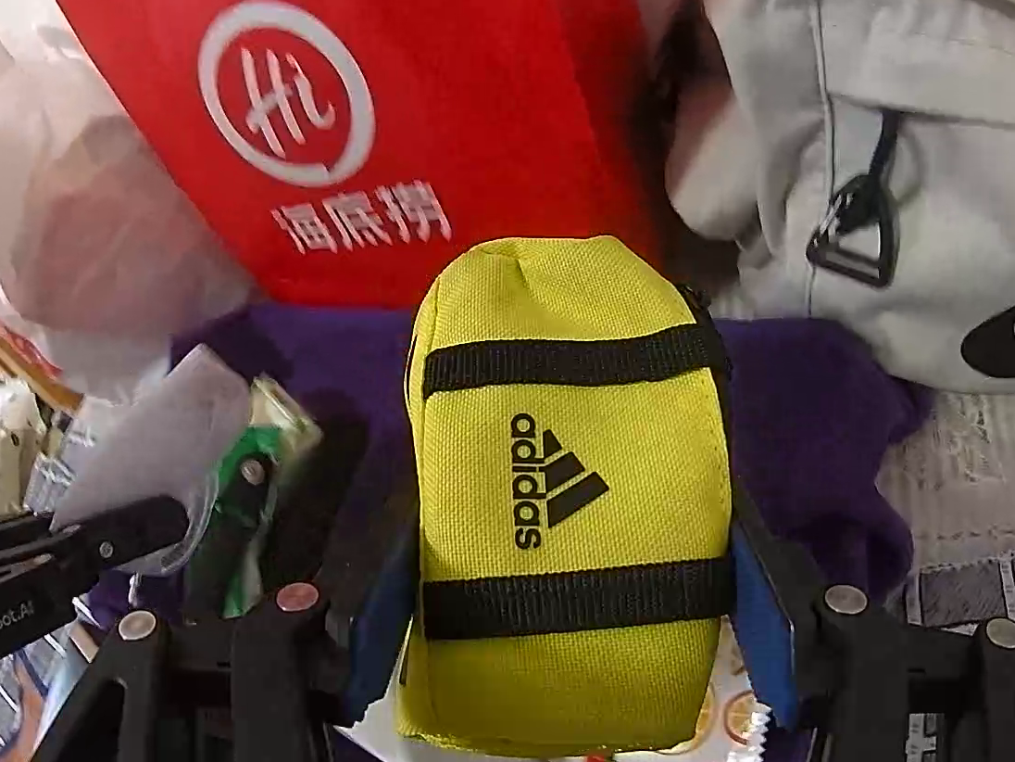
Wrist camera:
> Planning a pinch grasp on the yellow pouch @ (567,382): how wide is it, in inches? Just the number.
2.2
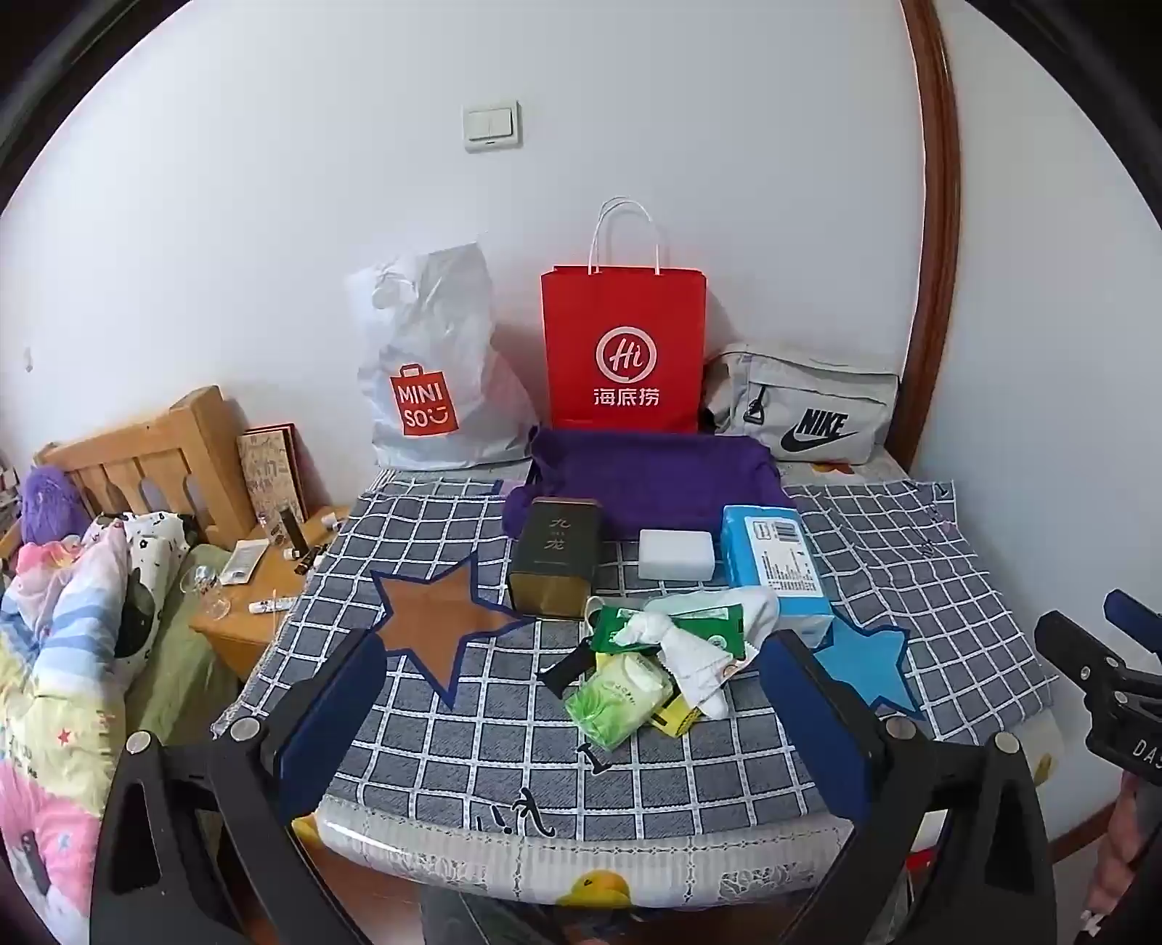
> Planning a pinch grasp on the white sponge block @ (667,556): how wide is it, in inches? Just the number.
2.1
